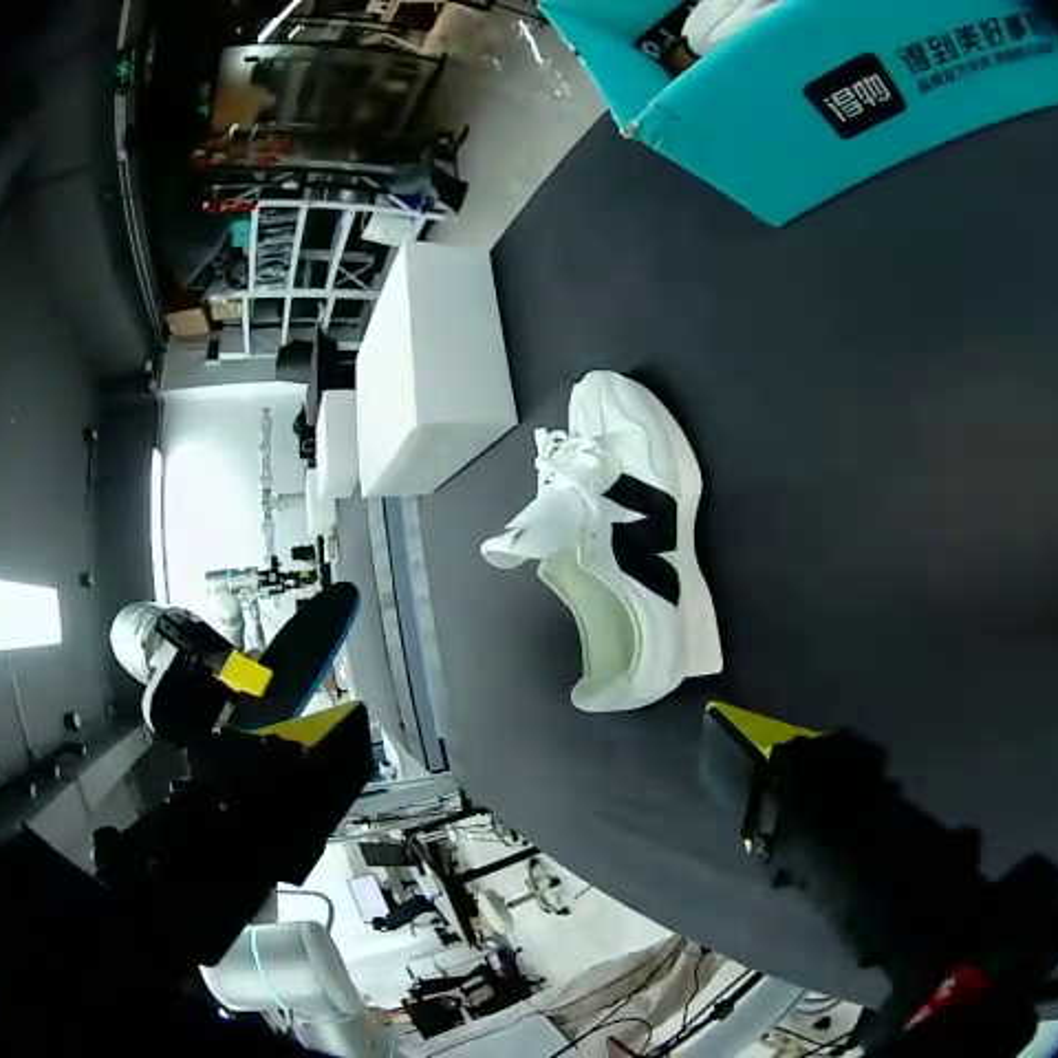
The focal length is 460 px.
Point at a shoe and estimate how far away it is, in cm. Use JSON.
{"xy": [609, 519], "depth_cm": 34.0}
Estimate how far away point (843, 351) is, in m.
0.239
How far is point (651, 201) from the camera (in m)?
0.351
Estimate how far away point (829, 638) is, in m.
0.271
